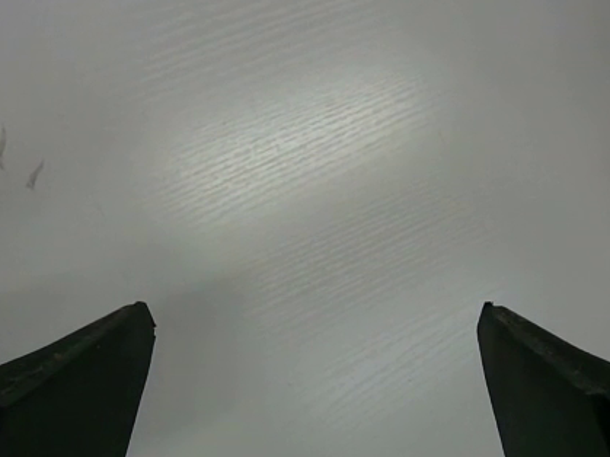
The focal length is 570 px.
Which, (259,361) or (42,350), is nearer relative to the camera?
(42,350)

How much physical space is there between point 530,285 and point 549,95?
0.121 m

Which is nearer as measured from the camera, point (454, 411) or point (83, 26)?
point (83, 26)

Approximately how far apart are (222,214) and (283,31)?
0.098m

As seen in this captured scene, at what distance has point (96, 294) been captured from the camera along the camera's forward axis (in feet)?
0.888

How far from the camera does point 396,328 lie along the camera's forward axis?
32.3 cm

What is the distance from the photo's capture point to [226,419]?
0.293 metres

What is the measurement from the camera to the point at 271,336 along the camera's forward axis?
29.9cm

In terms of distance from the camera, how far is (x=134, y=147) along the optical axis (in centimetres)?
27.4

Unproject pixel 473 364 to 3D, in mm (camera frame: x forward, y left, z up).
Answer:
(342, -104, -84)

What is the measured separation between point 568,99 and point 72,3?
28.8 centimetres

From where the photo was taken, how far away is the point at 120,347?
0.130 meters

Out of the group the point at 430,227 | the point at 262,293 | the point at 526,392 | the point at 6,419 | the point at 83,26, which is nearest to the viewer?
the point at 6,419

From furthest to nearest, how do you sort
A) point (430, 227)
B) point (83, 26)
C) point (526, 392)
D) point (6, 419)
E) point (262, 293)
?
point (430, 227), point (262, 293), point (83, 26), point (526, 392), point (6, 419)

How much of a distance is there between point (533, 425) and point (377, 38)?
250 millimetres

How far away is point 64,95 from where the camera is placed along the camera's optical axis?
263 mm

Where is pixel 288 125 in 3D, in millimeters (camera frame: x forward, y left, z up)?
(298, 8, 53)

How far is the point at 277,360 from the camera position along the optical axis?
301mm

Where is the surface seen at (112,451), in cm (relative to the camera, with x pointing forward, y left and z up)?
(12.5, 4.2, -4.9)

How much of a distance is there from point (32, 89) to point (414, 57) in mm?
194

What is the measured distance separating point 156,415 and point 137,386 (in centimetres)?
15.3

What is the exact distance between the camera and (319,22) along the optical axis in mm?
300

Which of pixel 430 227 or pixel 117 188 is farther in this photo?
pixel 430 227
